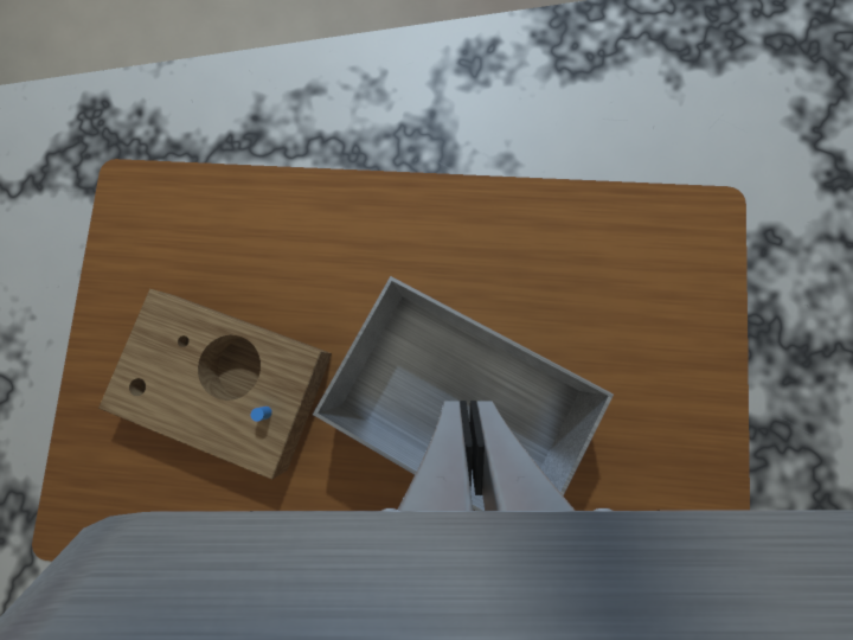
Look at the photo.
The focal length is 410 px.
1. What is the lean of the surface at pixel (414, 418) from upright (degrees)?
90°
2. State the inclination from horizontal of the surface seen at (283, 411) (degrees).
0°
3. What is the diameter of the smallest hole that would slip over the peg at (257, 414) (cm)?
0.6cm
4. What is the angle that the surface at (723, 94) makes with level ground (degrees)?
0°
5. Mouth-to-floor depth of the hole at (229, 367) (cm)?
1.7cm
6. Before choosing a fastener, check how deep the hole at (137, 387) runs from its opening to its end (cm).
0.8cm
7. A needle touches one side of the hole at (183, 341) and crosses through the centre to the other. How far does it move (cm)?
0.6cm
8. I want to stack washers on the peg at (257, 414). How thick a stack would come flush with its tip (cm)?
0.9cm
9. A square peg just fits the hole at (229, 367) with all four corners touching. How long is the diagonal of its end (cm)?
3.2cm
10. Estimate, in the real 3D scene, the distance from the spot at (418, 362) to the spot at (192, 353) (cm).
11.2cm
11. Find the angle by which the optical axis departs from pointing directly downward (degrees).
8°
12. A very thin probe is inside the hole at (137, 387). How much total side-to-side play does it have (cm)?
0.9cm
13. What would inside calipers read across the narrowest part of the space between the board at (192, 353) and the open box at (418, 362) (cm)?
1.3cm
